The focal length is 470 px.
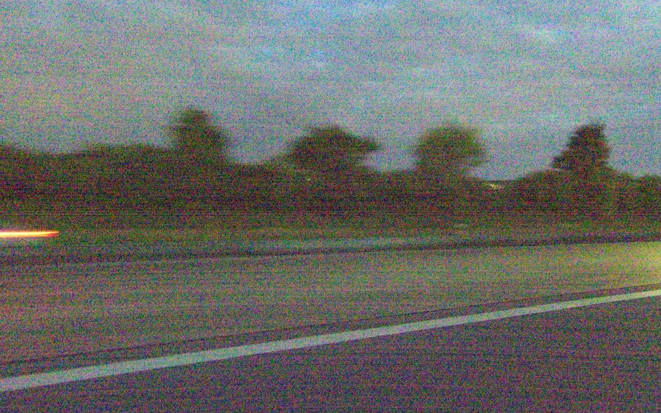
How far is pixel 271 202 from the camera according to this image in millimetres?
30404

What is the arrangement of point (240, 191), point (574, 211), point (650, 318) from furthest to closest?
point (574, 211)
point (240, 191)
point (650, 318)

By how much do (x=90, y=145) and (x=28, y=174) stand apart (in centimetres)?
323

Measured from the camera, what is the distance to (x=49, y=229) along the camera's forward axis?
49.9 ft

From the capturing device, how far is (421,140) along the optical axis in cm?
3827

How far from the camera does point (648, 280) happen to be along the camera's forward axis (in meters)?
8.77

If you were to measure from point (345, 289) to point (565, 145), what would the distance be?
48.0 m

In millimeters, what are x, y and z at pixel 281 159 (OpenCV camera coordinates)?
(-3110, -2920, 30299)

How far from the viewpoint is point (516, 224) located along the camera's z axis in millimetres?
39013

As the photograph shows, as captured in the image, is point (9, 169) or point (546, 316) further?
point (9, 169)

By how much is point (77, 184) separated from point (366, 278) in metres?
24.3

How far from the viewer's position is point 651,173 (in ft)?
170

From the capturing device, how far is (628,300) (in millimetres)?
7069

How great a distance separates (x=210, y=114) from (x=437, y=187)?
18.0 m

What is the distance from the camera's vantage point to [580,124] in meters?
45.6

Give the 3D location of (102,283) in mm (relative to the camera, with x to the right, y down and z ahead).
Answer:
(-2295, 748, 4865)

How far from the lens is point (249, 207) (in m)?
30.6

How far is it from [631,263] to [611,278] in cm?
85

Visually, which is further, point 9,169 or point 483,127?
point 483,127

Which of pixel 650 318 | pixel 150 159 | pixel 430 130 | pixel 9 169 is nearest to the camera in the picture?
pixel 650 318

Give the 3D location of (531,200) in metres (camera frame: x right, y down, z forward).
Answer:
(18.43, -0.58, 41.59)

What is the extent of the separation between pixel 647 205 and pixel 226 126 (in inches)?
1858

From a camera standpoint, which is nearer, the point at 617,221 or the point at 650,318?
the point at 650,318
